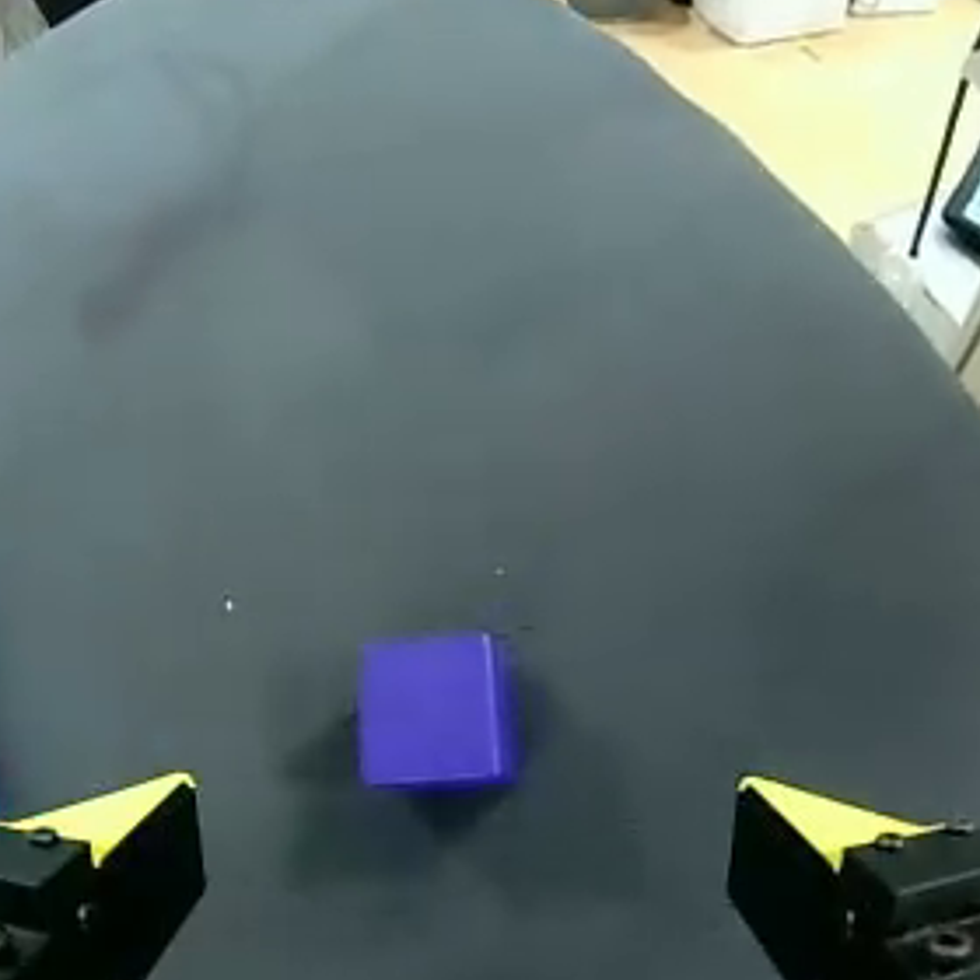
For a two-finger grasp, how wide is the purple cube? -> The purple cube: about 32 millimeters.
